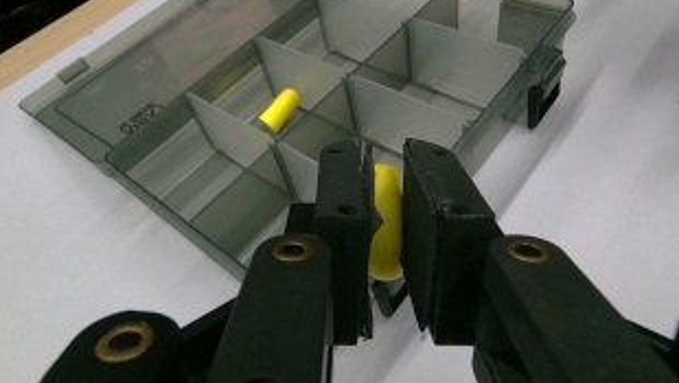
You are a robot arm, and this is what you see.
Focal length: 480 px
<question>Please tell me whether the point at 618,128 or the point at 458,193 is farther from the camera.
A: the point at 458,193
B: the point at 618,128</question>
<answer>B</answer>
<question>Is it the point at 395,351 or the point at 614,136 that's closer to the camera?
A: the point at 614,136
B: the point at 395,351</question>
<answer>B</answer>
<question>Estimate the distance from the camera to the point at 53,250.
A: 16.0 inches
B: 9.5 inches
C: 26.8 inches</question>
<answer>B</answer>
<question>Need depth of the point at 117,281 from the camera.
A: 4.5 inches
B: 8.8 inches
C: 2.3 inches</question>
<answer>B</answer>
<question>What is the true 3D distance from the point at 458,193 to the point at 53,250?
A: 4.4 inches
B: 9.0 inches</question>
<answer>B</answer>
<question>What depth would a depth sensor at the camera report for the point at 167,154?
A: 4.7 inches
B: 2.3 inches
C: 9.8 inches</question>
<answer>C</answer>
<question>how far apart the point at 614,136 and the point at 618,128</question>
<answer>0.3 inches</answer>
